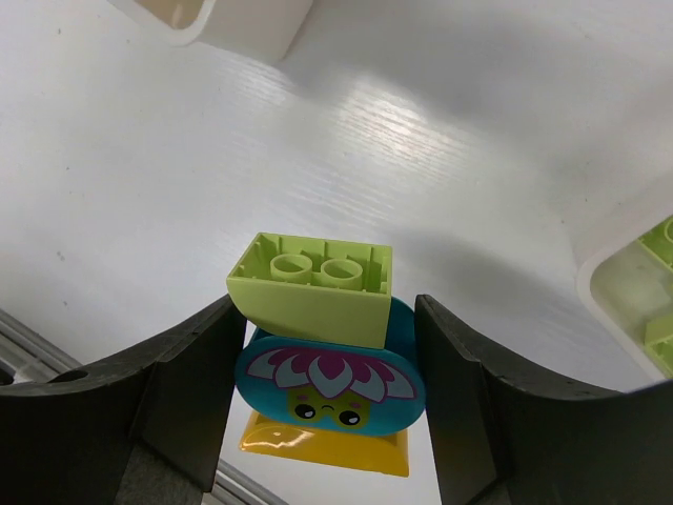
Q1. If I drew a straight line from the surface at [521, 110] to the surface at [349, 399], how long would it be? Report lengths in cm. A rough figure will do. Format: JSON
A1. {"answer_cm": 17}

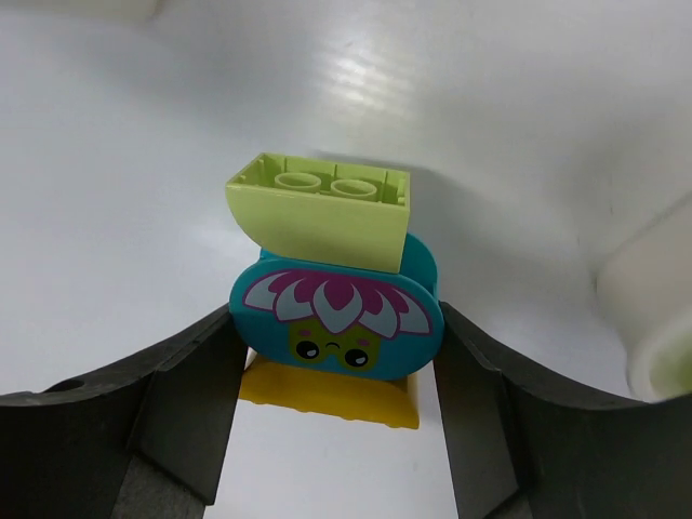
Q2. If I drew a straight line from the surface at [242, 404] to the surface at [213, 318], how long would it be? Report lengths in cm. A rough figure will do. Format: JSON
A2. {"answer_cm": 11}

